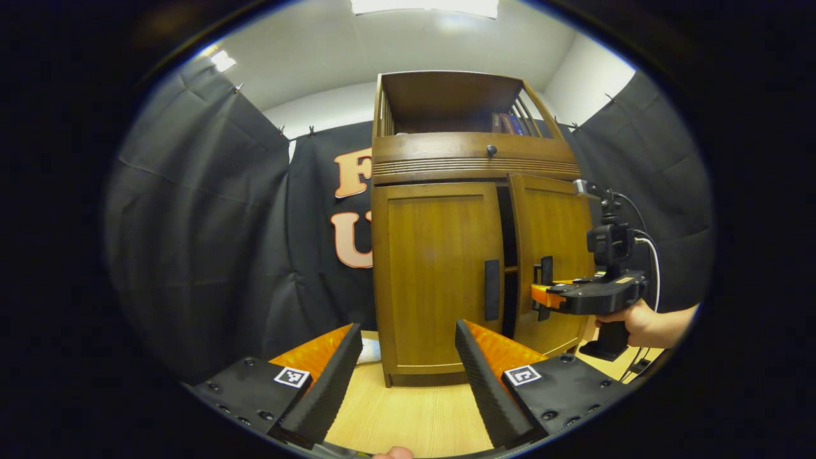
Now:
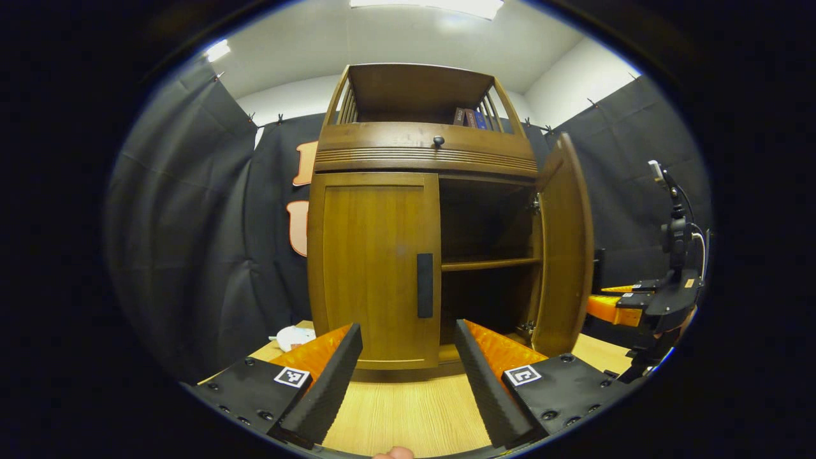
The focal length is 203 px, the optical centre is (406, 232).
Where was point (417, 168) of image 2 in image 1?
[474, 178]
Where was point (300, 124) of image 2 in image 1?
[333, 136]
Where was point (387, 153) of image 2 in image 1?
[443, 164]
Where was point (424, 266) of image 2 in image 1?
[492, 272]
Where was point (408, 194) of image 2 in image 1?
[470, 204]
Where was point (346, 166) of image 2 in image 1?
[406, 178]
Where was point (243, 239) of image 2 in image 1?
[287, 251]
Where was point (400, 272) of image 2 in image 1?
[466, 279]
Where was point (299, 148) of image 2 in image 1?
[337, 159]
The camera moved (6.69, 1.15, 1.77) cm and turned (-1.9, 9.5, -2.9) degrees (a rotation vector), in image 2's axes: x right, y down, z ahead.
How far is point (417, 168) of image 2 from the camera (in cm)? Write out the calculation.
In image 1: (474, 178)
Lens distortion: too large to triangulate
Estimated depth ≈ 43.5 cm
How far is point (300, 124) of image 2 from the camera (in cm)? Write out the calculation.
In image 1: (333, 136)
Lens distortion: too large to triangulate
Estimated depth ≈ 101.0 cm
